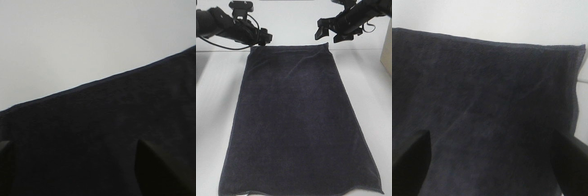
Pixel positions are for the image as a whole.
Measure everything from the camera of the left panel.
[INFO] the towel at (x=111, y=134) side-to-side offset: 4.1 centimeters to the right
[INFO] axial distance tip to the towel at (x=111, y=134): 10.4 centimeters
